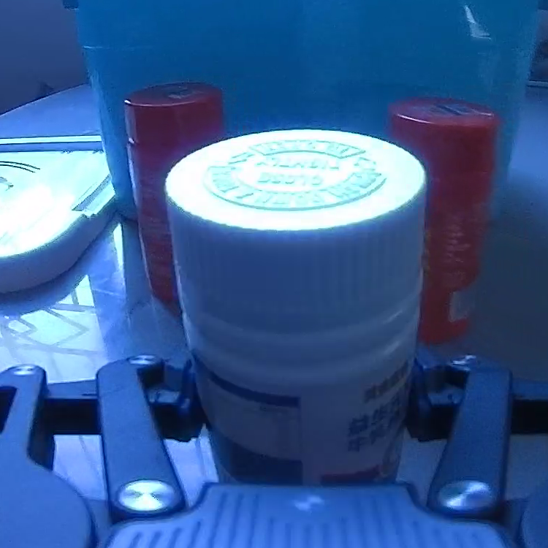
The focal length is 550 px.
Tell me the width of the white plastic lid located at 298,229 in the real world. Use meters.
0.037 meters
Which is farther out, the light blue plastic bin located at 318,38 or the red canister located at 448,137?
The light blue plastic bin
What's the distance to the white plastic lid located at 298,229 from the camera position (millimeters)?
70 millimeters
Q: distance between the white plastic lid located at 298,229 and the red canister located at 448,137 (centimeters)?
14.6 centimeters
